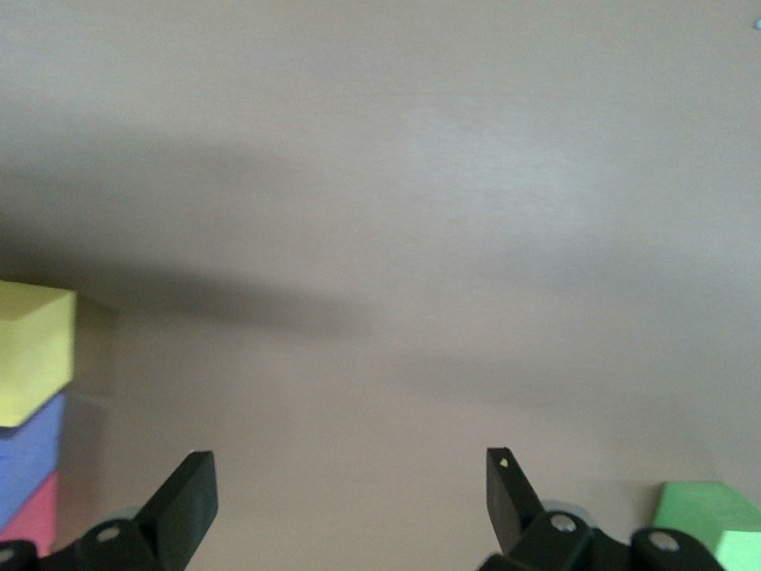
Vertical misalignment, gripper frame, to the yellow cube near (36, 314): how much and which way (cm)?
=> up 3.3 cm
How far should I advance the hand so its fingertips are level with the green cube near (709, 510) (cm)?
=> 19.0 cm
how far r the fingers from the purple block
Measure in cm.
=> 24.2 cm
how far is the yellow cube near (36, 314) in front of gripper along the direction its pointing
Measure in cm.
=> 10.1 cm
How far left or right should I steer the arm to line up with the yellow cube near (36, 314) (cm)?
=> left 18.5 cm
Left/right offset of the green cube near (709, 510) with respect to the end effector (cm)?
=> right 27.9 cm
